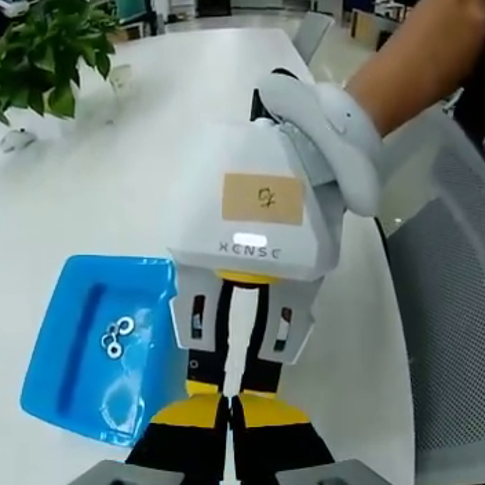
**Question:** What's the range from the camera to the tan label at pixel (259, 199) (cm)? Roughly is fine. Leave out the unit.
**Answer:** 9

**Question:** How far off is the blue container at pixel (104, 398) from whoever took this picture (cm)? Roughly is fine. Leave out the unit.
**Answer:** 24

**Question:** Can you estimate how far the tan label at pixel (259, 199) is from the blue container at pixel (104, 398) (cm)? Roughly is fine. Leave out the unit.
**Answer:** 25

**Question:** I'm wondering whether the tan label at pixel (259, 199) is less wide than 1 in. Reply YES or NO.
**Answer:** YES

